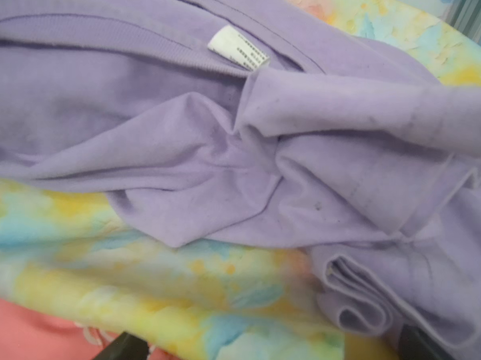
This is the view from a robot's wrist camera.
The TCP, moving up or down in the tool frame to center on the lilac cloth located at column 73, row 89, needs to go 72 mm up.
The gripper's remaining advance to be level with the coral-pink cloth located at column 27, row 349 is 13 mm.
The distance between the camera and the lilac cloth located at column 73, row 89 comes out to 110 mm.
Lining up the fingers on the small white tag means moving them 18 mm to the left and 87 mm up.
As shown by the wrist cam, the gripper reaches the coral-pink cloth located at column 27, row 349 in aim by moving down.
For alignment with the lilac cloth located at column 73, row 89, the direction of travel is left.
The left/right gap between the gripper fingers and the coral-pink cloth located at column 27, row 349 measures 104 mm to the left.
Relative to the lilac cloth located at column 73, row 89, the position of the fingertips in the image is lower.
